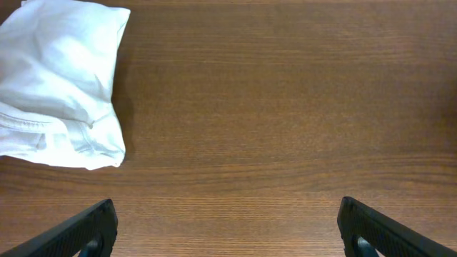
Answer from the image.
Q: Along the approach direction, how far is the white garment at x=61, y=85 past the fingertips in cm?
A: 19.5
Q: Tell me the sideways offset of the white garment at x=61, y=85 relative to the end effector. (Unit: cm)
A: 19.8 to the left
